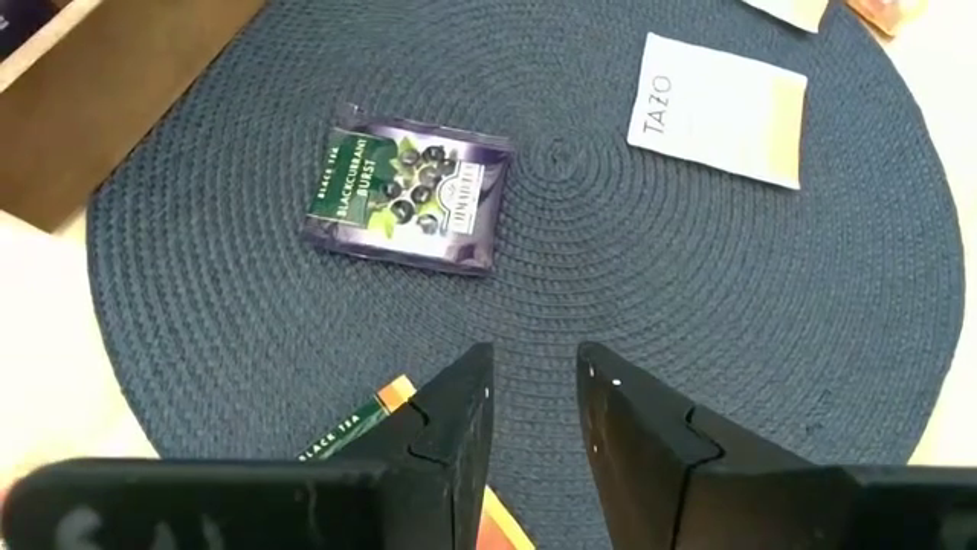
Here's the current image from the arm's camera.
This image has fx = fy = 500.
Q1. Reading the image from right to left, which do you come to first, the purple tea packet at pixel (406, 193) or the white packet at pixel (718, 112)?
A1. the white packet

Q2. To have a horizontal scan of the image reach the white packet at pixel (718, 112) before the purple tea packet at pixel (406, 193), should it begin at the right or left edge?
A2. right

